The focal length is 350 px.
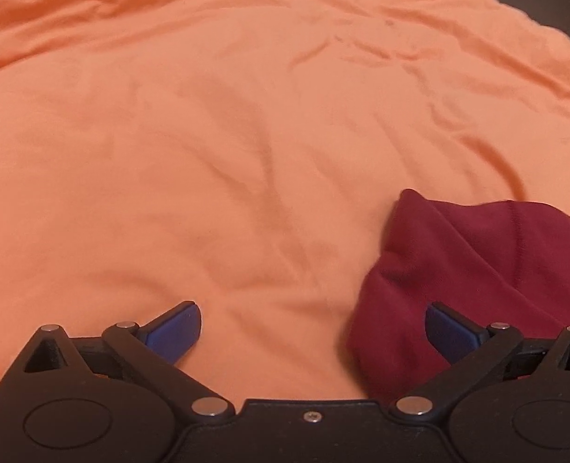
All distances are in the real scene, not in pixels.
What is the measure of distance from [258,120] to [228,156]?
4.6cm

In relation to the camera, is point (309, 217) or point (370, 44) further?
point (370, 44)

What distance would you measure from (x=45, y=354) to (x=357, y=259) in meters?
0.169

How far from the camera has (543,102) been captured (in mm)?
425

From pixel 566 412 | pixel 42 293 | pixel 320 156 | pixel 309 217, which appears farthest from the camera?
pixel 320 156

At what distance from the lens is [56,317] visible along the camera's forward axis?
0.437ft

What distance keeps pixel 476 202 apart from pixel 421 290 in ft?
0.397

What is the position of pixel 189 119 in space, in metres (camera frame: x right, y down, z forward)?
(-0.074, -0.084, 0.251)

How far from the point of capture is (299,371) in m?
0.156

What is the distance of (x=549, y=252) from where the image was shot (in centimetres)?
21.2

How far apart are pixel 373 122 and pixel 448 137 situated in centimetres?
7.9

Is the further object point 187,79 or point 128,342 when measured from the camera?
point 187,79

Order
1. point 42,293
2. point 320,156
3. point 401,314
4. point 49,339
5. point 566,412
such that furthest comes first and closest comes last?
point 320,156 → point 401,314 → point 42,293 → point 49,339 → point 566,412

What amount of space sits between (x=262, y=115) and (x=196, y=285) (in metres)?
0.149

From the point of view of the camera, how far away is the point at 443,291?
0.603 ft

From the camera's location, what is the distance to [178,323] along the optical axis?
0.415ft

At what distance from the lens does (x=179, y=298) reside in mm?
171

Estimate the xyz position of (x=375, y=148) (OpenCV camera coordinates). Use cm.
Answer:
(7.2, -6.6, 26.7)

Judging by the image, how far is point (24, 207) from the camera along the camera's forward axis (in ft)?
0.509

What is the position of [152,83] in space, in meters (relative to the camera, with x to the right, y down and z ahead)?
(-0.120, -0.129, 0.273)

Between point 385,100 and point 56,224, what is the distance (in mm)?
309

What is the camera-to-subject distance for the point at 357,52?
41.1cm

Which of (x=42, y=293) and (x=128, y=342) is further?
(x=42, y=293)
